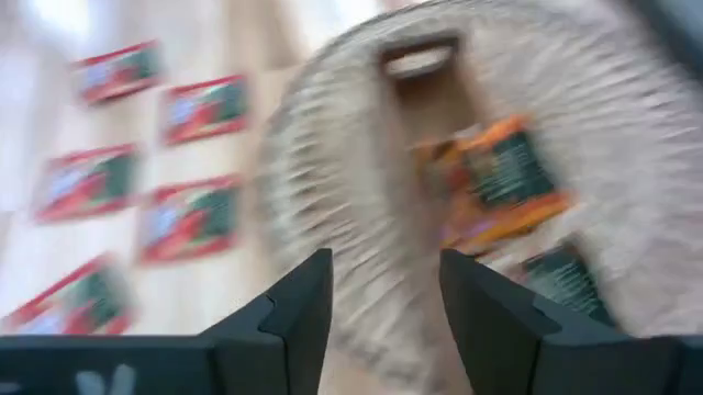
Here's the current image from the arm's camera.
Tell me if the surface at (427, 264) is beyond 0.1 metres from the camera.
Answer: Yes
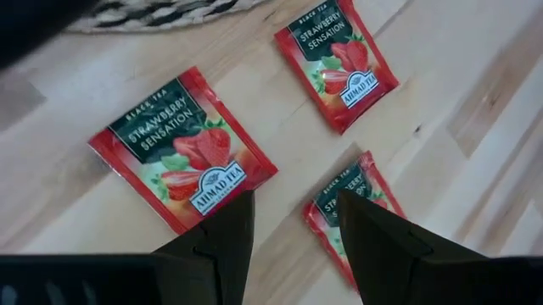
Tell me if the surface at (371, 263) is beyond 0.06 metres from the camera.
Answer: Yes
